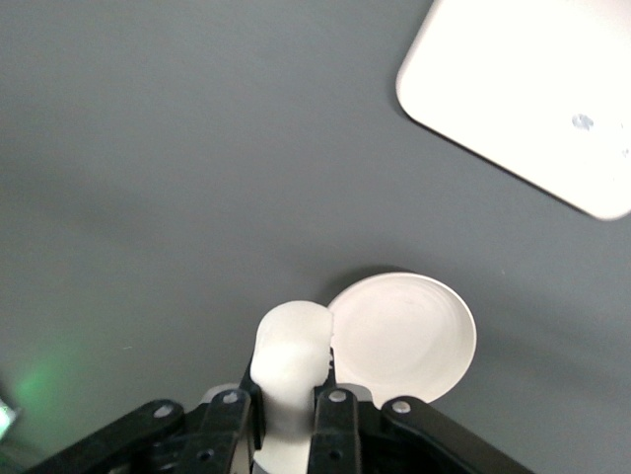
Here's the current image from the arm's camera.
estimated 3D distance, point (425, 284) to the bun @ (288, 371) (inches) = 14
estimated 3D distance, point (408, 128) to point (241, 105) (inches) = 7
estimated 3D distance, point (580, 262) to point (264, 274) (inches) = 15
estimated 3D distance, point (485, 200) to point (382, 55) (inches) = 8
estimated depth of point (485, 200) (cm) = 44
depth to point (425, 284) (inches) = 18
